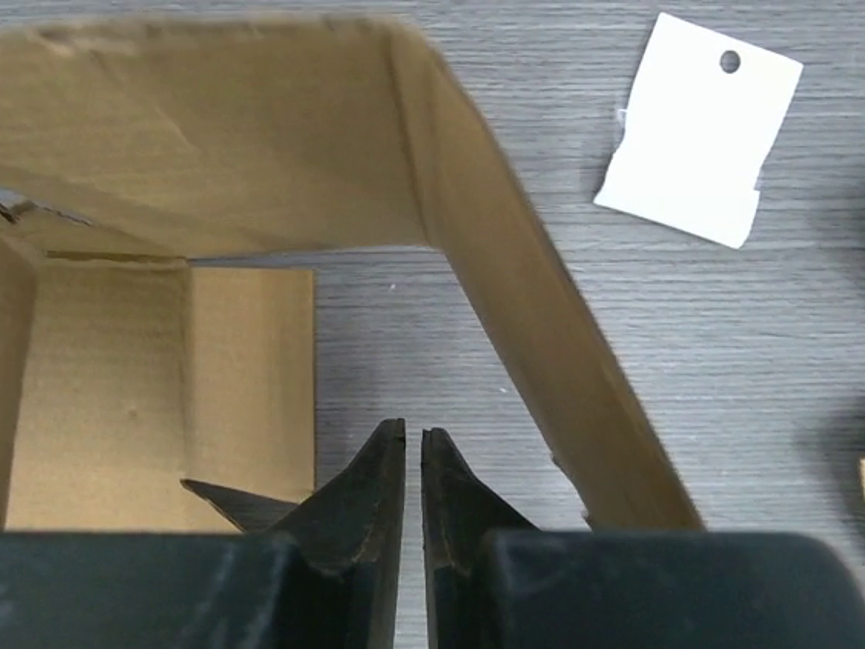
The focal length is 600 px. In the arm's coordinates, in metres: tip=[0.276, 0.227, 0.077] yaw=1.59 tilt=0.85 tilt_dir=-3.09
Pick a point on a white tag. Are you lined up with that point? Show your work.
White tag: at (699, 131)
Spot straight below the gripper: (420, 415)
Gap right in the picture: about 0.095 m
Gap up in the picture: about 0.098 m
Picture right, in the arm's axes = (cos(yaw), sin(yaw)) = (cos(1.59), sin(1.59)) = (-0.019, 1.000)
Picture up, in the arm's axes = (-sin(yaw), cos(yaw)) = (-1.000, -0.019)
Move = gap right * picture right + gap up * picture up = 0.095 * (-0.019, 1.000) + 0.098 * (-1.000, -0.019) = (-0.100, 0.093) m
New position = tip + move = (0.276, 0.227) + (-0.100, 0.093) = (0.176, 0.320) m
Length of the move = sqrt((-0.100)^2 + 0.093^2) = 0.137 m
Lined up (within 0.02 m)? 0.137 >= 0.02, so no
